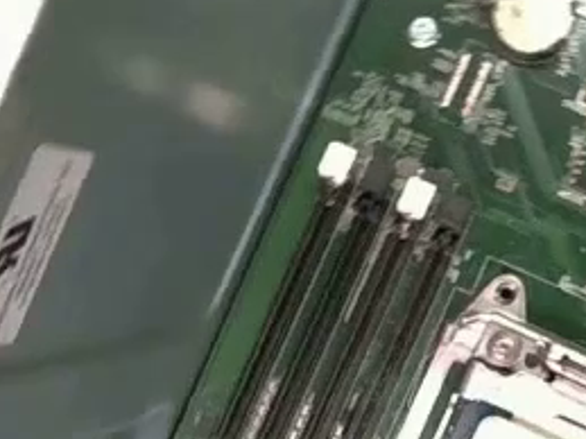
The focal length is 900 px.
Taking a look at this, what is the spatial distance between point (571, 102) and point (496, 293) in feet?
0.170

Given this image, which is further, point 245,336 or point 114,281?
point 245,336

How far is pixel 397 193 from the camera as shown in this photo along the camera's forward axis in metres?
0.216

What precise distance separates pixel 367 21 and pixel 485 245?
0.065 meters

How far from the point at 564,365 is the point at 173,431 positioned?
0.337 feet

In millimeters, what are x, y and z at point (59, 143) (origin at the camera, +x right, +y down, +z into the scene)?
(-30, -10, 126)

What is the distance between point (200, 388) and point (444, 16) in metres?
0.114

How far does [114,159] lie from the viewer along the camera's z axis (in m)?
0.144

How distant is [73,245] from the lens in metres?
0.144

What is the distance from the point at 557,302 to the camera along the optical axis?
0.219 metres

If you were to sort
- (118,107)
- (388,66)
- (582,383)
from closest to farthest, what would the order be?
(118,107) → (582,383) → (388,66)

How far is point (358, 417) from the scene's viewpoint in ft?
0.738

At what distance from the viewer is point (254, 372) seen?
0.230m

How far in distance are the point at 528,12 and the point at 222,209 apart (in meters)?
0.089

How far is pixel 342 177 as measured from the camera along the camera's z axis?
0.703 feet

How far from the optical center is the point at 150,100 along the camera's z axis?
5.78 inches

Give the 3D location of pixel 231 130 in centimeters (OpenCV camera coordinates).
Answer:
(-1.2, -1.8, 18.9)

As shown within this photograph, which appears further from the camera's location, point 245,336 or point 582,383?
point 245,336

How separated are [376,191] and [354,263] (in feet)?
0.075

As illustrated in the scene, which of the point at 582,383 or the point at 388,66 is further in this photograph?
the point at 388,66

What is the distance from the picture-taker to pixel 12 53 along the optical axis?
8.6 cm

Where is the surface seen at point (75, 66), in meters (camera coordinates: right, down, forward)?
(-0.027, -0.019, 0.122)

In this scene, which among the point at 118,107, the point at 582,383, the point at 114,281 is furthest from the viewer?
the point at 582,383
